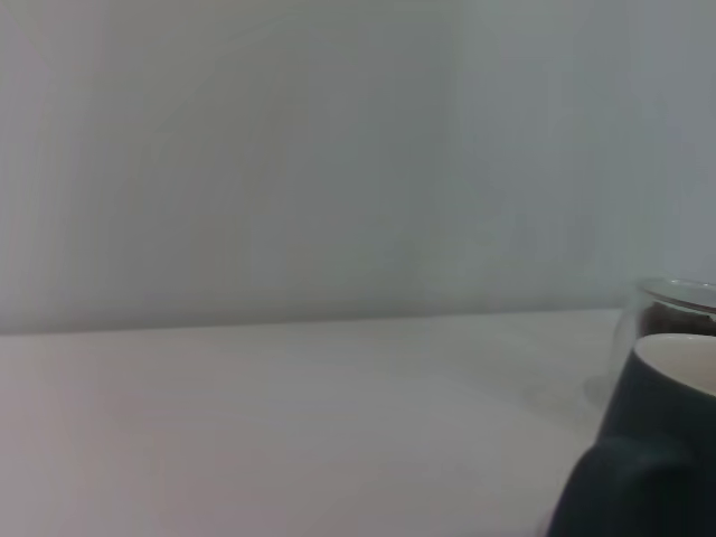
Quick one: depth of the surface at x=539, y=358?
Roughly 0.511 meters
Quick one: depth of the surface at x=238, y=31?
Roughly 0.439 meters
Quick one: depth of the surface at x=567, y=415?
Roughly 0.417 meters
Quick one: depth of the surface at x=545, y=472?
Roughly 0.345 meters
Quick one: depth of the surface at x=199, y=323?
Roughly 0.519 meters
Quick one: depth of the surface at x=210, y=101?
Roughly 0.450 meters
What's the straight distance from the surface at x=530, y=196 over to the surface at x=567, y=415?
Roughly 0.242 meters
